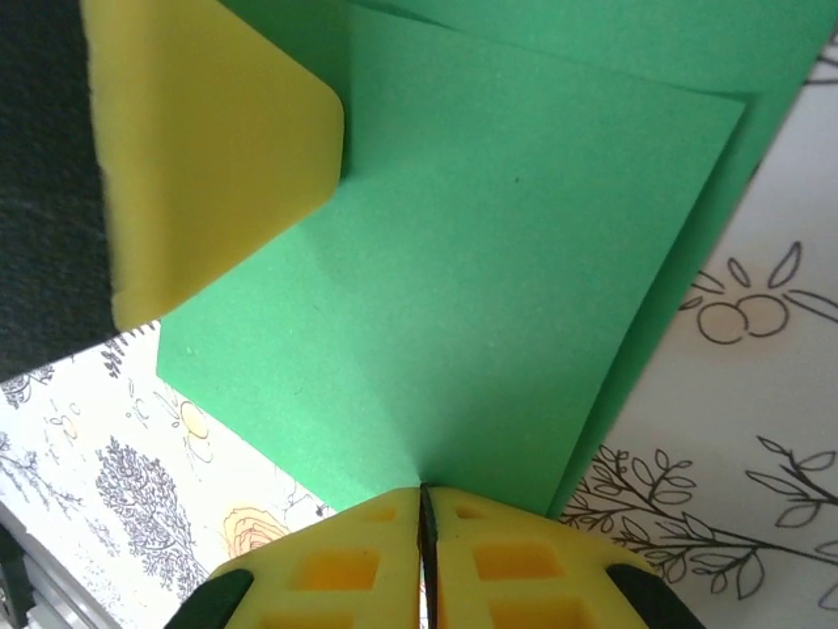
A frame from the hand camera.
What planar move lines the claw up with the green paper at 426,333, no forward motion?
left 0.1 centimeters, up 3.5 centimeters

